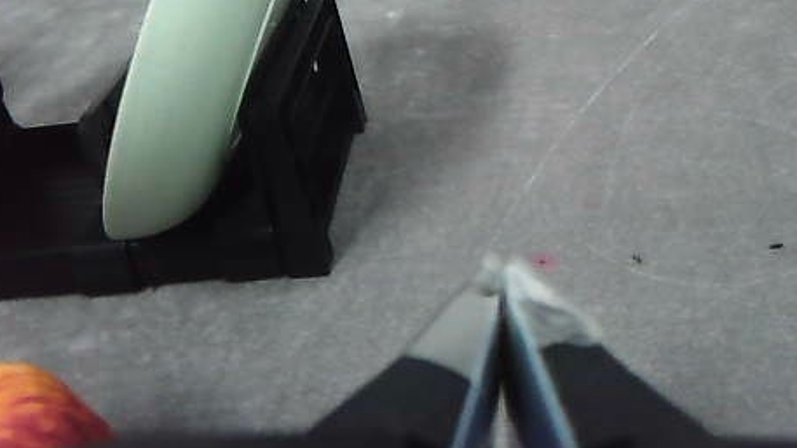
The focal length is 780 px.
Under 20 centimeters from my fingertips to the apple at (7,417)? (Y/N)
Y.
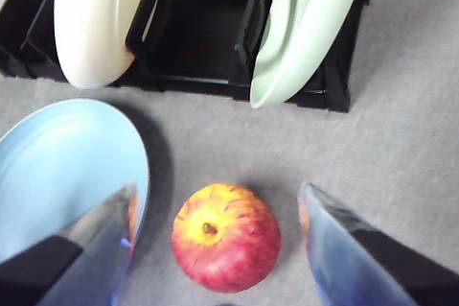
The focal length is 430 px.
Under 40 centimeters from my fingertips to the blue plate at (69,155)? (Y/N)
Y.
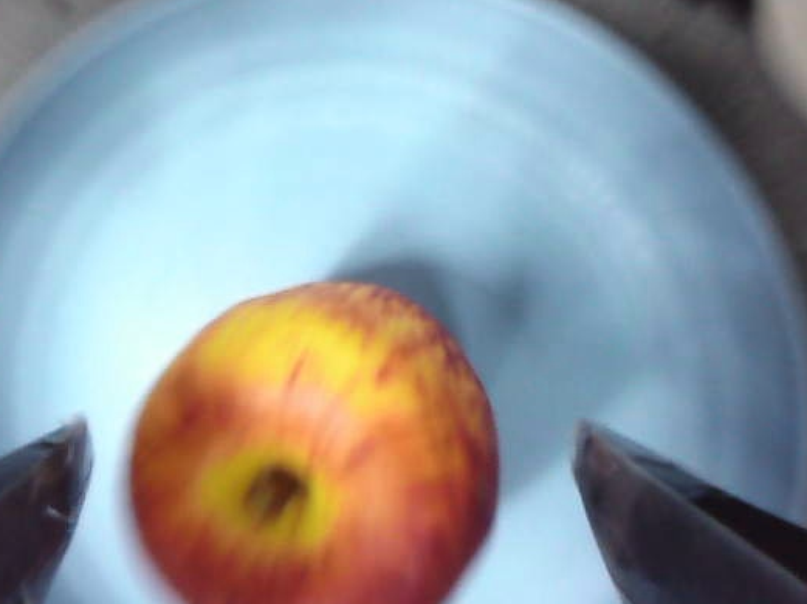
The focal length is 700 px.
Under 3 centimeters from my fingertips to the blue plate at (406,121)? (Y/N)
N.
